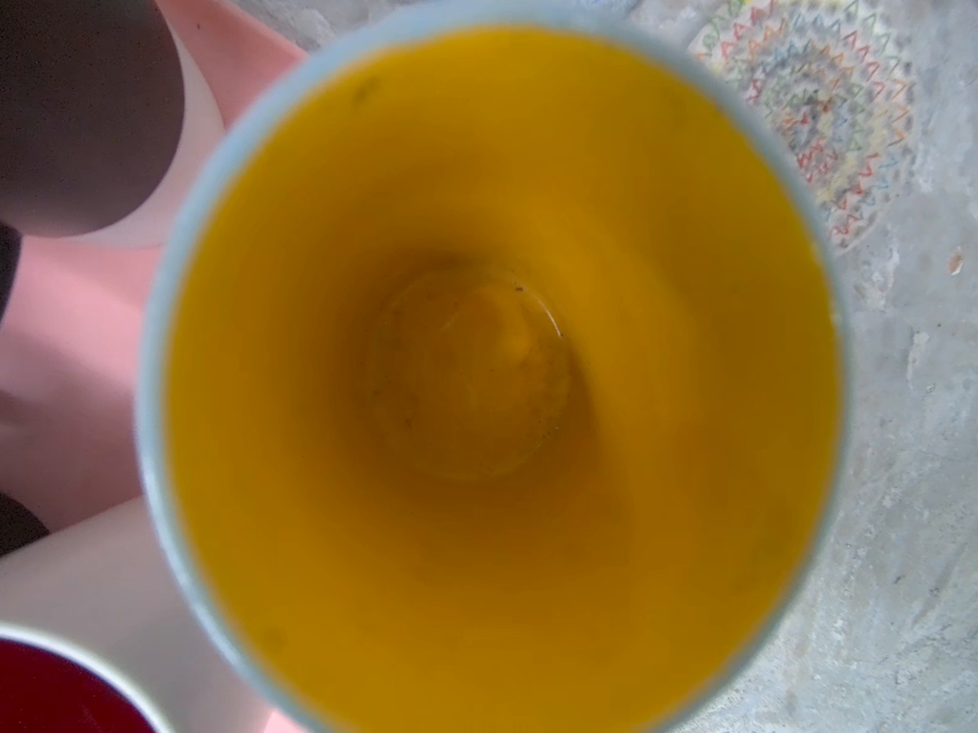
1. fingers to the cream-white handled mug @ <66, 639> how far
82 mm.
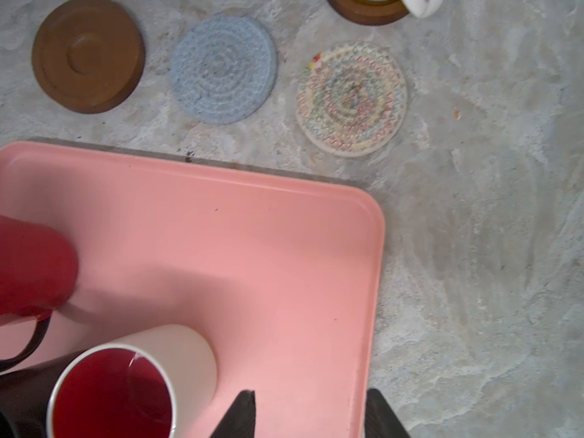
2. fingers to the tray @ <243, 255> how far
186 mm.
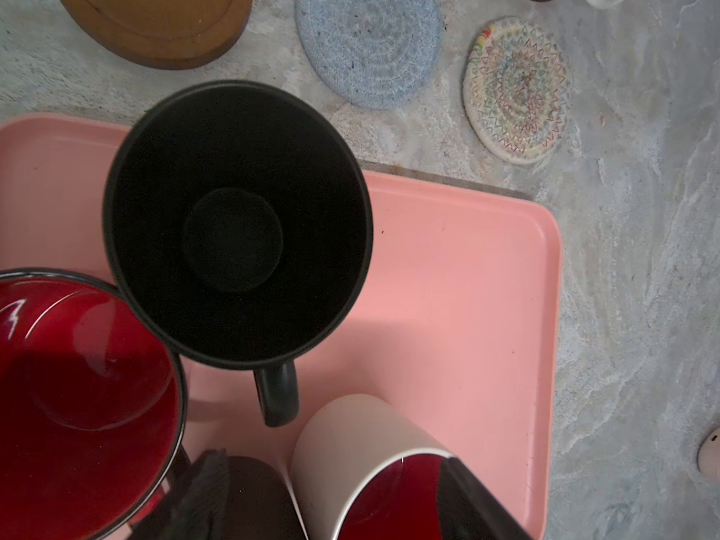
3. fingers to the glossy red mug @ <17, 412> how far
160 mm.
